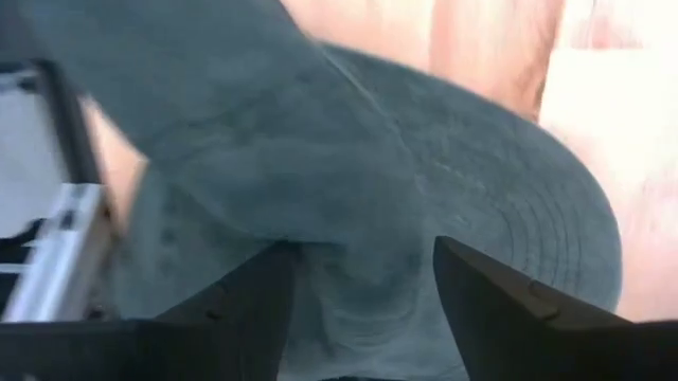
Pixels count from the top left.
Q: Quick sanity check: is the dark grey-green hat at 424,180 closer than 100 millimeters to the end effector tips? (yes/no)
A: yes
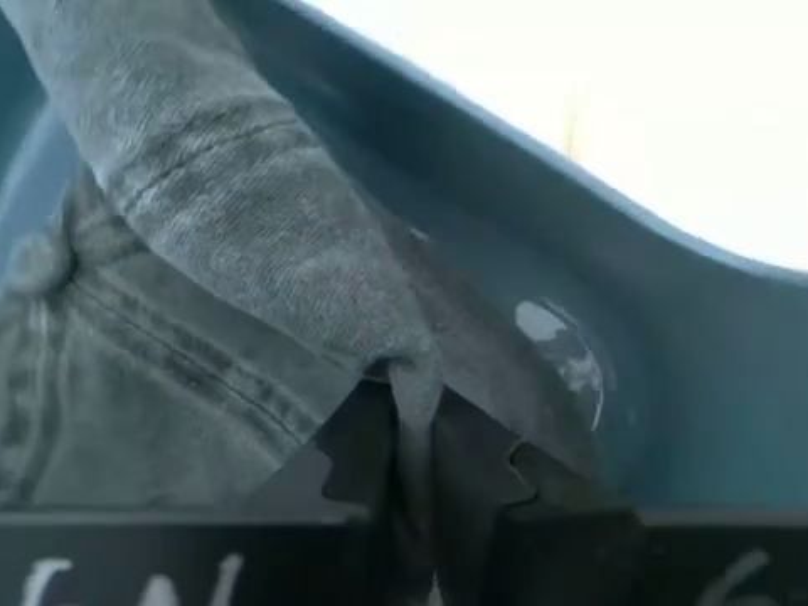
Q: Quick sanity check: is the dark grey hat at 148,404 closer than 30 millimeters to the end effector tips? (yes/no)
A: no
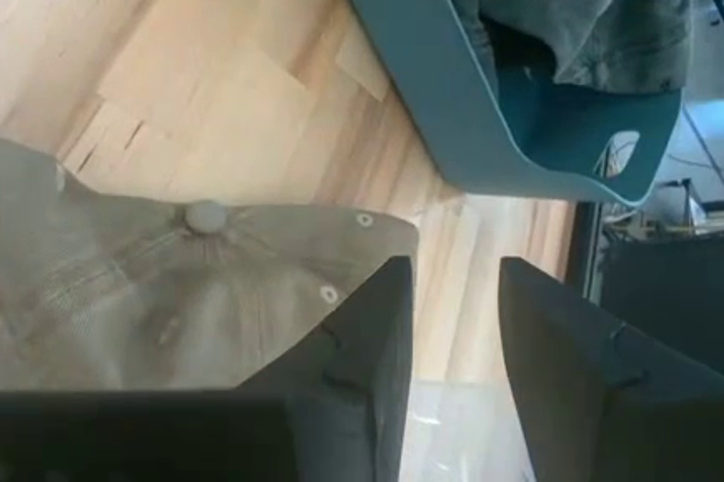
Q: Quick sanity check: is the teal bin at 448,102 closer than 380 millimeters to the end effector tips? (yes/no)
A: yes
